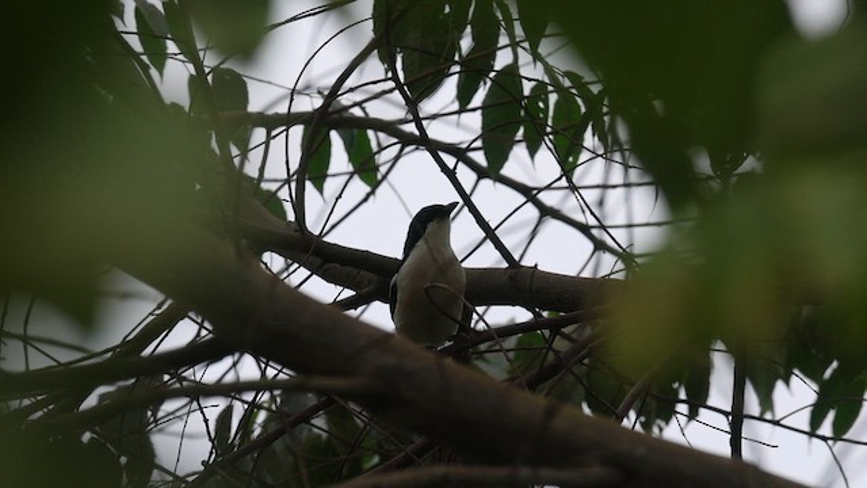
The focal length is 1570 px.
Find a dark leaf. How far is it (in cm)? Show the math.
Position in the image: (501, 117)
Endpoints: (493, 174), (508, 65)
Size in the image = √((508 - 493)² + (174 - 65)²) = 110 px
Real size ≈ 9.0 cm
Distance from the camera = focal length × real size / size in the image = 1570 × 9.0 / 110 = 128.5 cm
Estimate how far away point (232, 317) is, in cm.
85.1
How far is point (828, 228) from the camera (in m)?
0.629
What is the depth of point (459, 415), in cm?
85.7
